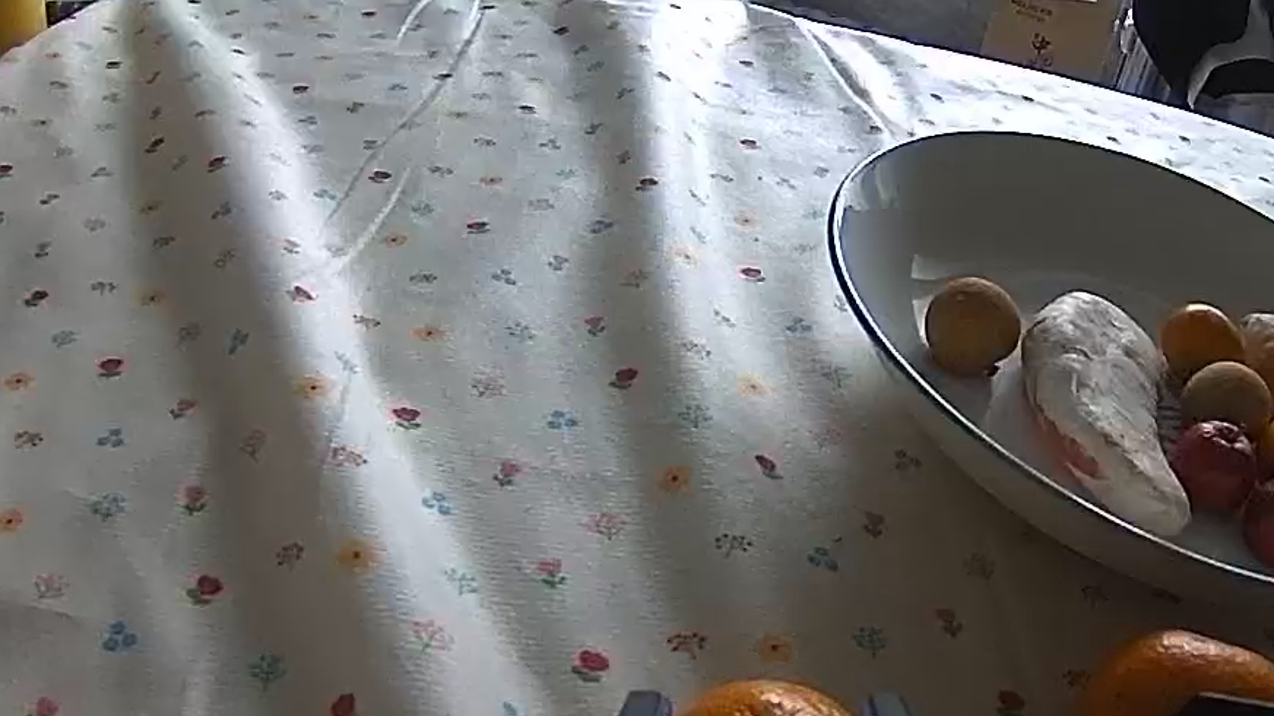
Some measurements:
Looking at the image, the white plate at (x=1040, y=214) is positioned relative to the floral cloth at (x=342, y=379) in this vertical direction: up.
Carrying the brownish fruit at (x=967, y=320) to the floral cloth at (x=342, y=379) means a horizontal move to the left in the frame.
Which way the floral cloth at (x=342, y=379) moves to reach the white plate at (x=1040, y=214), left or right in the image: right.
